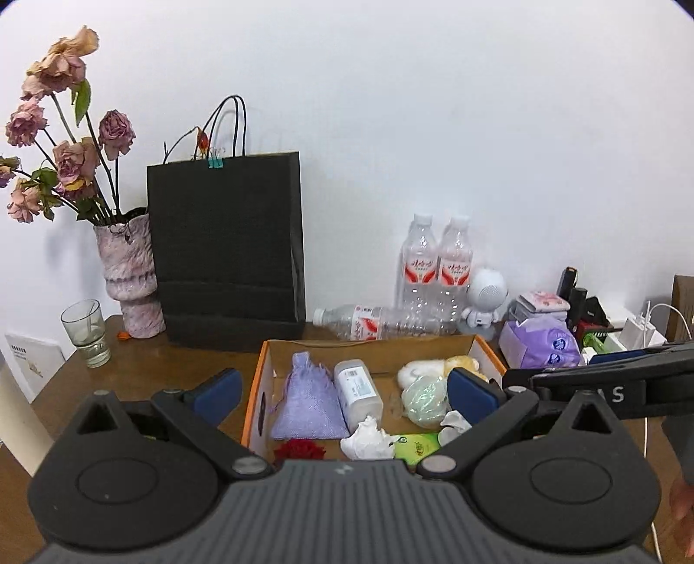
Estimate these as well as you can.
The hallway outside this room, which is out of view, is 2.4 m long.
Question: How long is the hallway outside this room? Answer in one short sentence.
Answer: The hallway is 2.4 m long.

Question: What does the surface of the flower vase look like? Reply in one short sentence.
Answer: It has a mottled, marble-like pattern in pale pink and grey.

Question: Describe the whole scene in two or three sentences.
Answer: A black gripper with blue pads is in front of a brown wooden table set against a plain white wall. An open cardboard box on the table holds a mix of small items, including a white container and a purple bundle. Behind and around it are a vase of faded pink flowers, a black paper bag, clear plastic bottles, a glass and some clutter on the right.

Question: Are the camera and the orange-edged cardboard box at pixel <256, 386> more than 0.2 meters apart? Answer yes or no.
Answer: Yes.

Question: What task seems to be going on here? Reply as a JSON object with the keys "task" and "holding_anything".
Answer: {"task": "picking up or sorting items in an open box on a table", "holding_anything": false}

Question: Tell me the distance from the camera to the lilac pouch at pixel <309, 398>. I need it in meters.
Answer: 0.386

